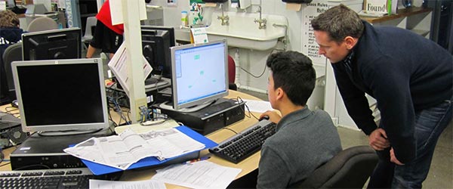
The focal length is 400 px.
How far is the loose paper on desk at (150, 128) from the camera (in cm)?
203.9
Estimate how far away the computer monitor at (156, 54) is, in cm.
260.4
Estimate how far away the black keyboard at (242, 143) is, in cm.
191.2
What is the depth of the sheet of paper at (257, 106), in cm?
255.5
